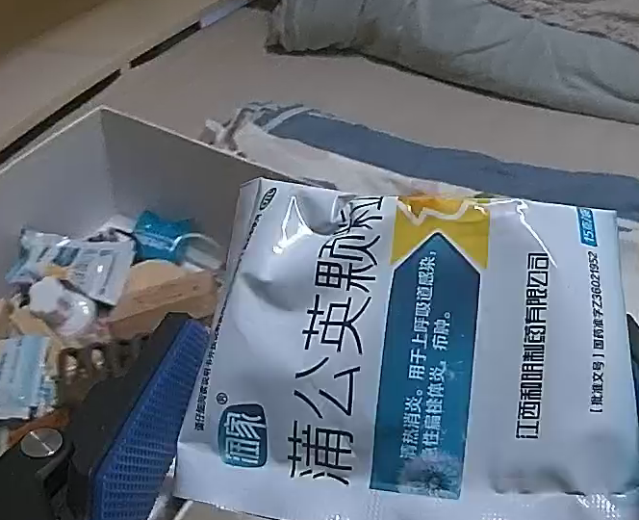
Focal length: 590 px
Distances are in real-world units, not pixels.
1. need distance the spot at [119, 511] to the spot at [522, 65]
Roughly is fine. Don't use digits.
Seventy-five centimetres.
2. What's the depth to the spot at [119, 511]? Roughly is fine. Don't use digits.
Eight centimetres.
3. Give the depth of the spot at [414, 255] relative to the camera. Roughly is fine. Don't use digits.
Ten centimetres.
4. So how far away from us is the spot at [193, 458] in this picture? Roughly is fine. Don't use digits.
Ten centimetres.
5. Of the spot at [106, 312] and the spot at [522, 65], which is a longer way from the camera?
The spot at [522, 65].
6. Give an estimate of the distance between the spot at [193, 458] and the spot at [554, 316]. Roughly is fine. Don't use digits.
Seven centimetres.
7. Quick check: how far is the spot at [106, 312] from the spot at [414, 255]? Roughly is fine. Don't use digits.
Thirty-six centimetres.
